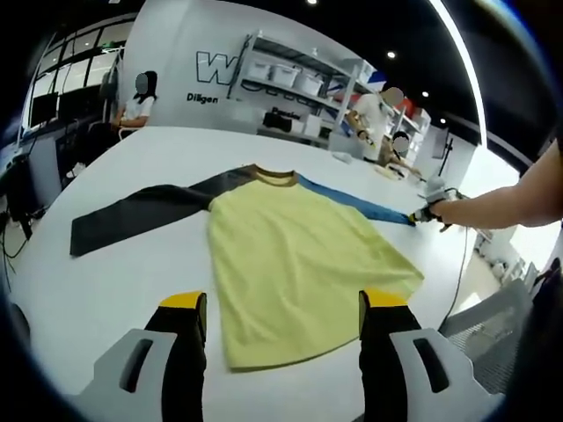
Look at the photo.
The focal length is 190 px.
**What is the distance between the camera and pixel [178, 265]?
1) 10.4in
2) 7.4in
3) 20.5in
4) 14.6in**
2

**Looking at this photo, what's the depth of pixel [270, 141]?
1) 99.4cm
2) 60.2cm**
1

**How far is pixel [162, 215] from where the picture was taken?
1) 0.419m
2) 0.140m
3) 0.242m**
3

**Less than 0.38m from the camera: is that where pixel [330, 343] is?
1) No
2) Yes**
2

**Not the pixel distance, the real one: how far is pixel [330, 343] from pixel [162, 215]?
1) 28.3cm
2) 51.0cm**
1

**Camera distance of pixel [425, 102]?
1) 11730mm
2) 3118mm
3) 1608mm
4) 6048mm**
2

